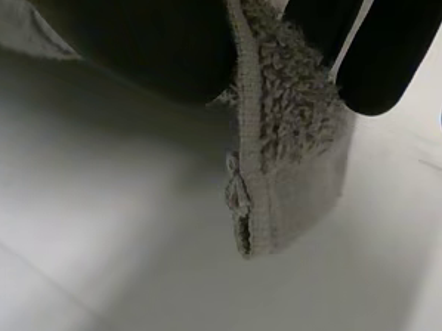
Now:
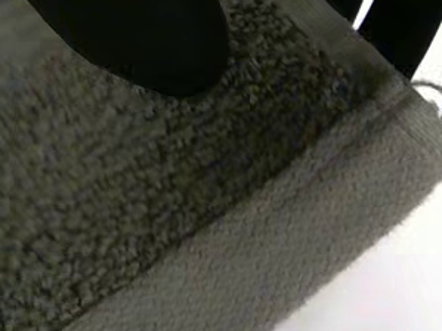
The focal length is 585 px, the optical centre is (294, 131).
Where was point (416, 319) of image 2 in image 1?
out of view
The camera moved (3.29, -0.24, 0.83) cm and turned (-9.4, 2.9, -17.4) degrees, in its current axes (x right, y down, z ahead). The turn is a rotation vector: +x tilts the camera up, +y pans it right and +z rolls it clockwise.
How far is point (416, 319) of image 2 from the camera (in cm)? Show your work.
Same point in image 1: out of view, so can't triangulate
Estimated depth ≈ 24.2 cm
